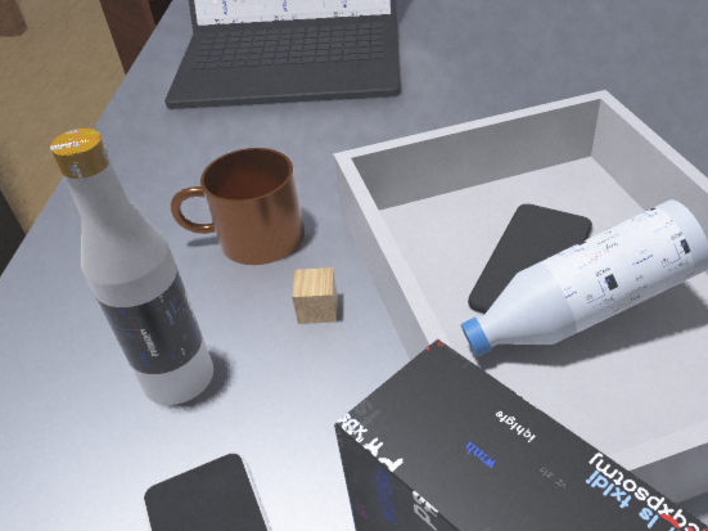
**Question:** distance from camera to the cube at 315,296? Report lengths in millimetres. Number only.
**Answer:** 603

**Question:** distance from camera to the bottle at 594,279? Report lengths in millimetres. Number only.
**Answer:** 526

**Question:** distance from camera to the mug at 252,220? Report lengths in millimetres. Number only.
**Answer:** 653

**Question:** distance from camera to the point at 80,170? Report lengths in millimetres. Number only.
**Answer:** 438

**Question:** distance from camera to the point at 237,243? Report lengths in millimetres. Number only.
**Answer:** 676

